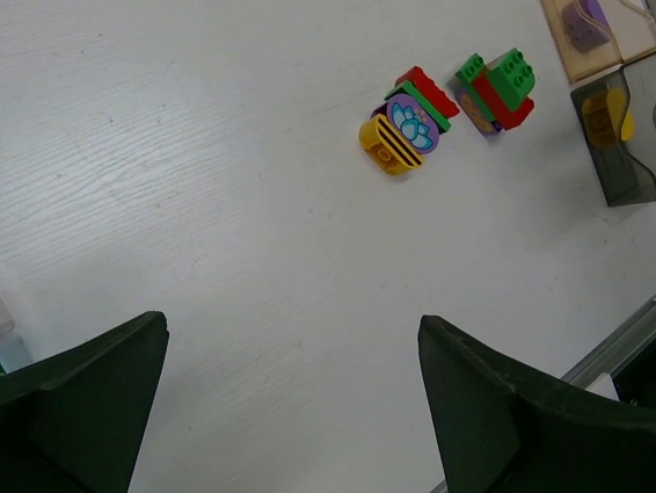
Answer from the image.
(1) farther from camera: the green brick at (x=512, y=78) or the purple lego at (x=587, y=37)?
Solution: purple lego
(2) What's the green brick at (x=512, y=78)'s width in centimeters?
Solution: 3.9
